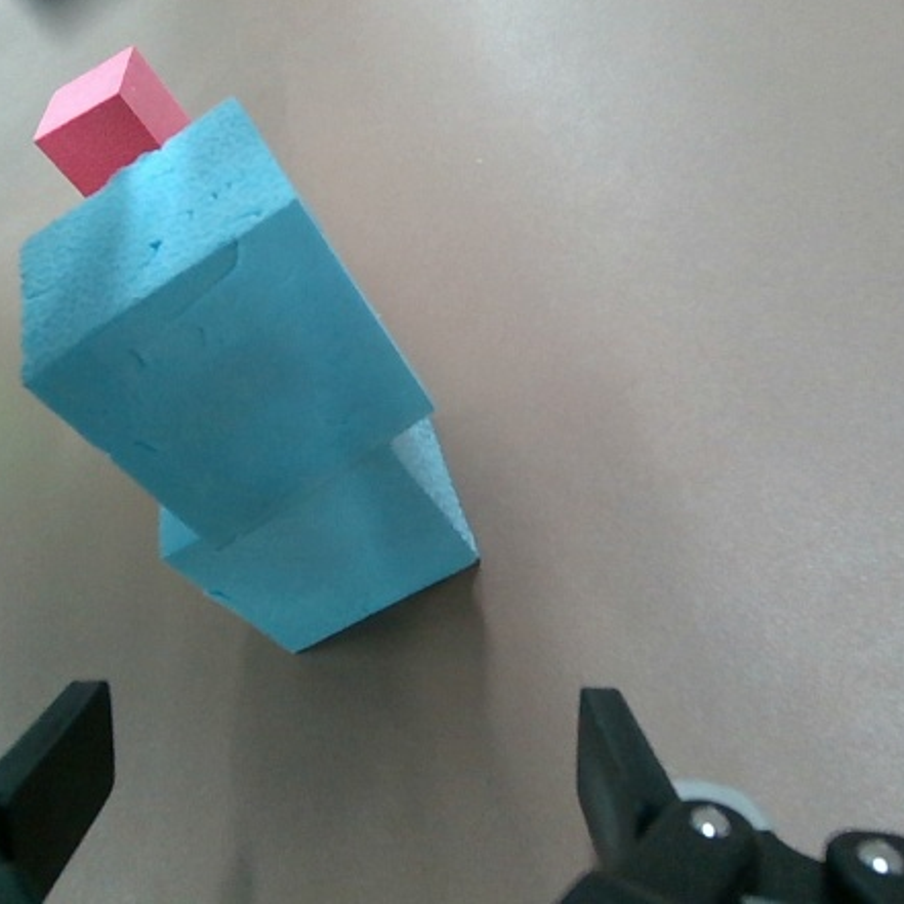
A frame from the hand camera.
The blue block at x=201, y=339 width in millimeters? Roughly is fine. 59
